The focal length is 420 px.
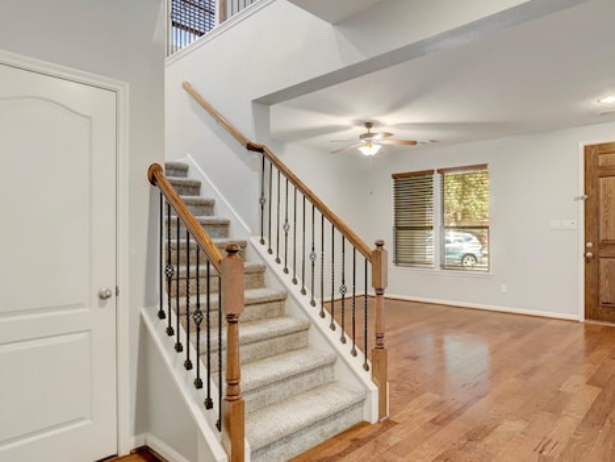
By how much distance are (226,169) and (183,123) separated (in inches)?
43.6

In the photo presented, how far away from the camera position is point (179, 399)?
2.10 meters

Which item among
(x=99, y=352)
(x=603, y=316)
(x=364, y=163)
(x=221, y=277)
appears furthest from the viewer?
(x=364, y=163)

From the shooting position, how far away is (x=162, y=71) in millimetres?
2593

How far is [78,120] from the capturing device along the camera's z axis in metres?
2.24

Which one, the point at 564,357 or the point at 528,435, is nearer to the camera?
the point at 528,435

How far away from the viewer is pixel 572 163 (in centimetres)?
536

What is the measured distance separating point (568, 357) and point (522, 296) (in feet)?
6.81

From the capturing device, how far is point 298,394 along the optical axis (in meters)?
2.54

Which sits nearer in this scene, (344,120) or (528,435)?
(528,435)

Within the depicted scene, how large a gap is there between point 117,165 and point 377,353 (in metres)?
1.90

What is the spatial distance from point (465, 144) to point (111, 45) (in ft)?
17.6

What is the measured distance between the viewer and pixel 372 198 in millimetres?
7654

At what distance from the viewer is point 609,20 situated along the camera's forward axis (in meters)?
2.74

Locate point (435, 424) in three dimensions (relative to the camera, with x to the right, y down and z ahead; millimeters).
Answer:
(810, 1219, 2543)

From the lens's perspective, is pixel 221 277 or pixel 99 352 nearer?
pixel 221 277

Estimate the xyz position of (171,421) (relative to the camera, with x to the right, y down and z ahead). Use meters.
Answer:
(-0.70, 0.99, 2.17)

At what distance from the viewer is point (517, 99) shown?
430 centimetres

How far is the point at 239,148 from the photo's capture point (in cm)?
378

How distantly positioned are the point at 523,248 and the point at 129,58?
5.40 metres

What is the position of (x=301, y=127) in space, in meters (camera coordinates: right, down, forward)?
(-0.07, -1.38, 5.66)

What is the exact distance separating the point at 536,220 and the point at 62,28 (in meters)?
5.67

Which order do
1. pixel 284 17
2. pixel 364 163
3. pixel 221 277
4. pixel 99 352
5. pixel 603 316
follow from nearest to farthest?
pixel 221 277, pixel 99 352, pixel 284 17, pixel 603 316, pixel 364 163
